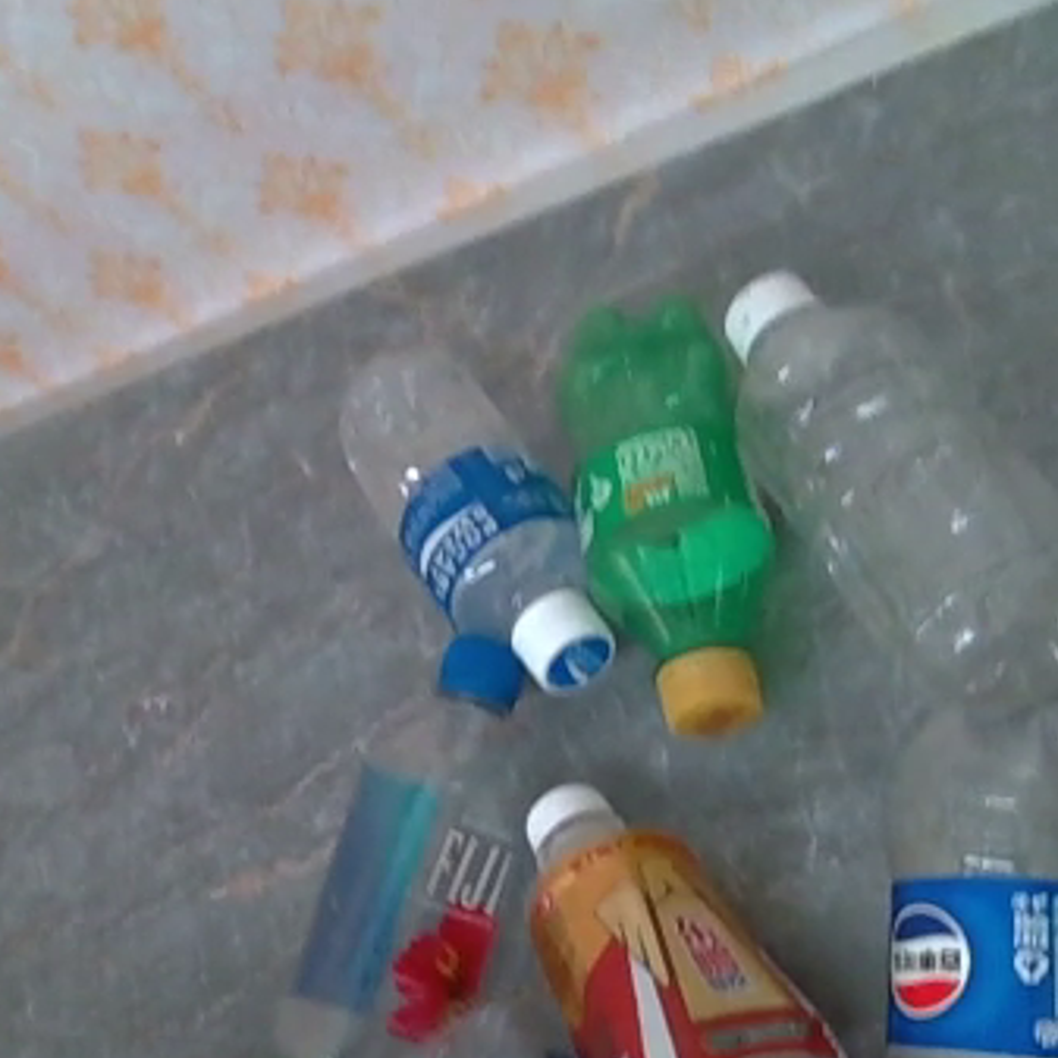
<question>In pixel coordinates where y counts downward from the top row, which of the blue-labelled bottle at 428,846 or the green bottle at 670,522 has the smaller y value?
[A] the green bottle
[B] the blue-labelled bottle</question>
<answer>[A] the green bottle</answer>
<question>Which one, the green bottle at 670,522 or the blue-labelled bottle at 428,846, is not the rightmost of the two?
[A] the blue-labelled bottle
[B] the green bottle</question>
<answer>[A] the blue-labelled bottle</answer>
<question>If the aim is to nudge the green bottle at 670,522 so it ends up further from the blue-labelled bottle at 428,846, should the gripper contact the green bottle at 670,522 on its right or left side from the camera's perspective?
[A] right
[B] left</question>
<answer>[B] left</answer>
